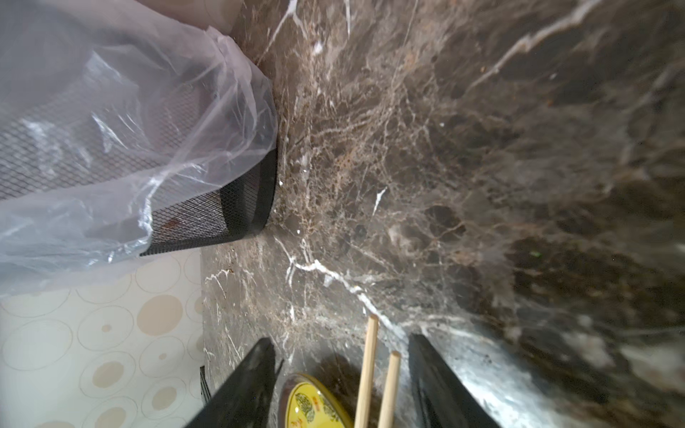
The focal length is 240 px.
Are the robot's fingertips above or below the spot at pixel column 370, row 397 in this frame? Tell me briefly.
The robot's fingertips appear above the spot at pixel column 370, row 397 in the frame.
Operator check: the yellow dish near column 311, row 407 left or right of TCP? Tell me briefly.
Left, judging by the image.
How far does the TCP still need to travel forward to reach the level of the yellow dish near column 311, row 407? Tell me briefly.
Around 4.1 centimetres forward.
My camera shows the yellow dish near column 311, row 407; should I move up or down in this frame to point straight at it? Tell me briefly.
The gripper should go down.
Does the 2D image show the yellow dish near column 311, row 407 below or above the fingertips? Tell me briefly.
In the 2D image, the yellow dish near column 311, row 407 is below the fingertips.
